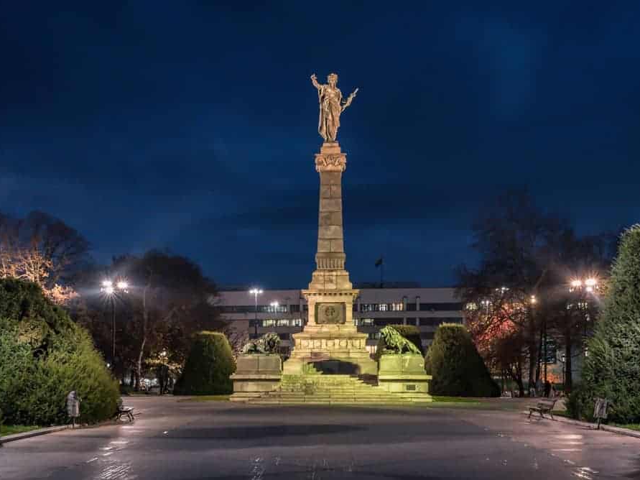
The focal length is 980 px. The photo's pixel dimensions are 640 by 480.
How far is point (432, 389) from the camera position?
55419 mm

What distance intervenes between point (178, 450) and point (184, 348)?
5559 centimetres

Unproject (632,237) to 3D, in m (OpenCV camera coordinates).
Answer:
(8.60, -0.07, 27.15)

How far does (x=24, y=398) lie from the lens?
2750cm

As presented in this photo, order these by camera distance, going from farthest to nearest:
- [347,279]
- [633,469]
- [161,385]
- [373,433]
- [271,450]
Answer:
[161,385] → [347,279] → [373,433] → [271,450] → [633,469]

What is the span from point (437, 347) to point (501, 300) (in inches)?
300

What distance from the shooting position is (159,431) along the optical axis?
26156mm

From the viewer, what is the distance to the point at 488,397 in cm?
5455

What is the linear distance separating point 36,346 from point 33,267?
104 ft

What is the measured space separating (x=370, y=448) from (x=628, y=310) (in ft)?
32.2

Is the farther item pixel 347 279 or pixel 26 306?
pixel 347 279

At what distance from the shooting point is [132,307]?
7353 cm

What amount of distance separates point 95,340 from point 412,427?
159 ft

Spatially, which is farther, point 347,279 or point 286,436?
point 347,279

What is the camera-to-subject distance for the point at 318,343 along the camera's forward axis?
52253 millimetres

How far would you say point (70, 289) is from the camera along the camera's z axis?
62.5 metres

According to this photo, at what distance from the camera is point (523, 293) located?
2410 inches

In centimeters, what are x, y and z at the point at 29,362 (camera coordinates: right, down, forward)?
(-819, 345, 2757)

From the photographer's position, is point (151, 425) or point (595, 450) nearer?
point (595, 450)

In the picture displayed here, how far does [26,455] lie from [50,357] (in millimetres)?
8228

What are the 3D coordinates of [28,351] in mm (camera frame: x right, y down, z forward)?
(-8269, 3147, 27767)

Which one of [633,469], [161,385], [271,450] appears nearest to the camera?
[633,469]

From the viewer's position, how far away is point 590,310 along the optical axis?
193ft
